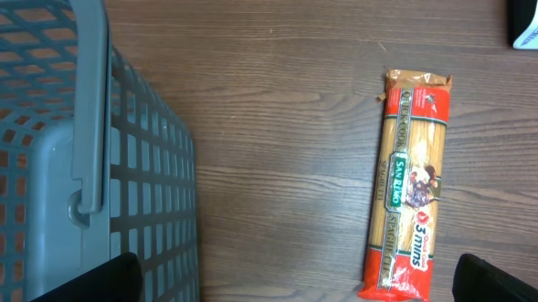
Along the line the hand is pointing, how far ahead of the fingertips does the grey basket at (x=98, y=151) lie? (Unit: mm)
~81 mm
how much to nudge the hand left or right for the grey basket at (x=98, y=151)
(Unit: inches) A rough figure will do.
Left 4 in
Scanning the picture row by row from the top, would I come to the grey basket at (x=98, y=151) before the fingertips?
Yes
